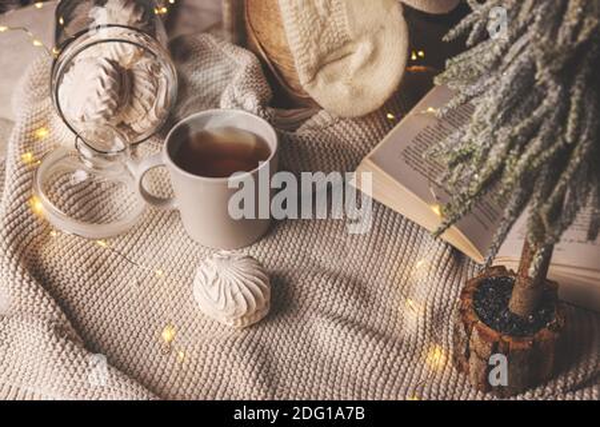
What's the white zephyr marshmallow seen at (x=232, y=290)'s width?
Options: 1.5 inches | 3.7 inches | 2.4 inches | 5.7 inches

2.4 inches

Width of the wooden pot please.
Options: 4.3 inches | 3.0 inches | 6.1 inches

3.0 inches

Need depth of the white zephyr marshmallow seen at (x=232, y=290) from the camera.
Options: 134.5 inches | 69.6 inches | 260.2 inches | 36.0 inches

36.0 inches

I'm wondering how far the wooden pot seen at (x=514, y=348) is from the white zephyr marshmallow seen at (x=232, y=290).
Options: 37.0 inches | 8.2 inches | 17.4 inches | 3.8 inches

8.2 inches

